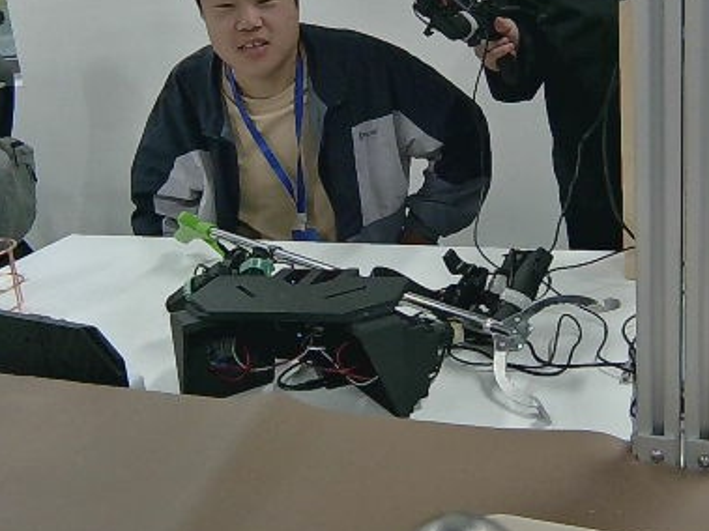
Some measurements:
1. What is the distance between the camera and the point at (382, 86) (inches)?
It's roughly 64.4 inches from the lens.
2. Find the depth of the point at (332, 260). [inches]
56.4 inches.
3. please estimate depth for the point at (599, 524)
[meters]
Its depth is about 0.592 meters.
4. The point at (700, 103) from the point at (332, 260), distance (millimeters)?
934 millimeters or so.
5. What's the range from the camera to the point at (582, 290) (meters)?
About 1.207 meters from the camera.
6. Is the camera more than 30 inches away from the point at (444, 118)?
Yes.
